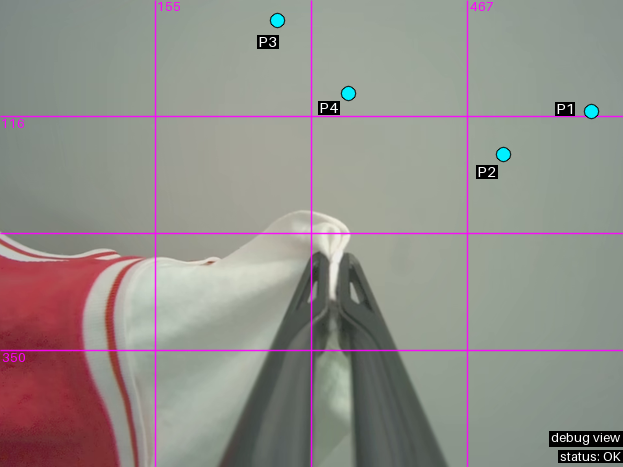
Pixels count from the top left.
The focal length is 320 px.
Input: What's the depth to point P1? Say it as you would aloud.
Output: twenty-nine centimetres
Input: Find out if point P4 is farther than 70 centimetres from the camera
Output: nope
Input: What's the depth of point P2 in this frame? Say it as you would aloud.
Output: thirty-one centimetres
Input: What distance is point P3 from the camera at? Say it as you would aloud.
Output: thirty centimetres
